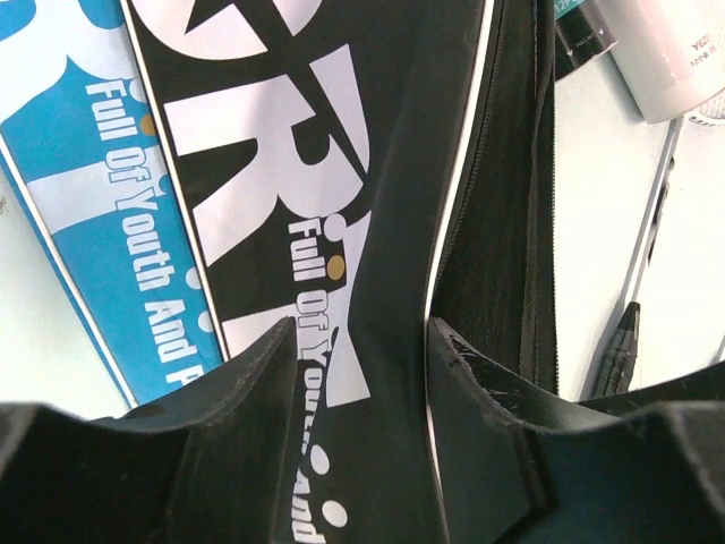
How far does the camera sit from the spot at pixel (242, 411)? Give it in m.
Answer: Somewhere near 0.084 meters.
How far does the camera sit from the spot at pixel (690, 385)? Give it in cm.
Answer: It's roughly 17.0 centimeters from the lens.
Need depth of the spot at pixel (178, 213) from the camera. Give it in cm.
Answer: The spot at pixel (178, 213) sits about 25.7 centimeters away.
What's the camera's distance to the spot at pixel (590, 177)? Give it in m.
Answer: It's roughly 0.404 meters from the lens.
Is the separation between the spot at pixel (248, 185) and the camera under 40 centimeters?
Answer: Yes
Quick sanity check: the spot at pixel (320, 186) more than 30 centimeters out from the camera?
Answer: No
